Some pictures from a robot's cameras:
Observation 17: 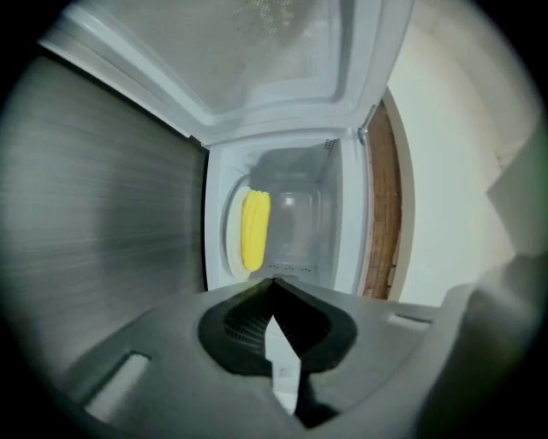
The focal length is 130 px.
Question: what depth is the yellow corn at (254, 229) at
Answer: about 23 cm

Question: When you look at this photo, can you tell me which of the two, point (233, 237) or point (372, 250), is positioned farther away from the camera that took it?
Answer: point (372, 250)

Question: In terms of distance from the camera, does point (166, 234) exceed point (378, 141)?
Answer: nope

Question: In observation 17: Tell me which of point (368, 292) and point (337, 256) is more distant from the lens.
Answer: point (368, 292)

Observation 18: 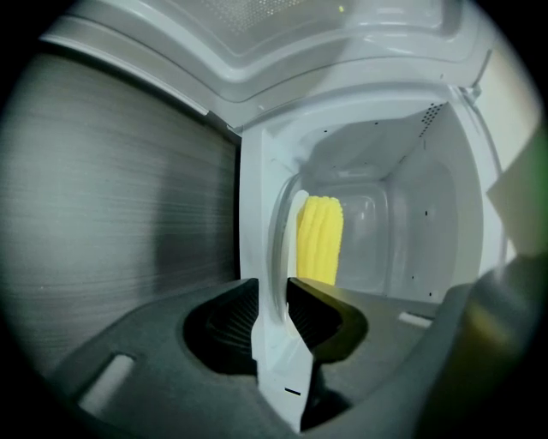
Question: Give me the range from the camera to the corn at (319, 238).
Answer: about 13 cm

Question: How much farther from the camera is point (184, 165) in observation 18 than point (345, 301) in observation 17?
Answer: 2 cm

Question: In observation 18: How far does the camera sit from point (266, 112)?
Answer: about 9 cm

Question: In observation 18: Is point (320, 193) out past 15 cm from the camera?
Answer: yep

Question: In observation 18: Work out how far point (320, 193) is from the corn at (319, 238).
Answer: about 24 cm

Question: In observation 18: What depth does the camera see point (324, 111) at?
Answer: about 9 cm

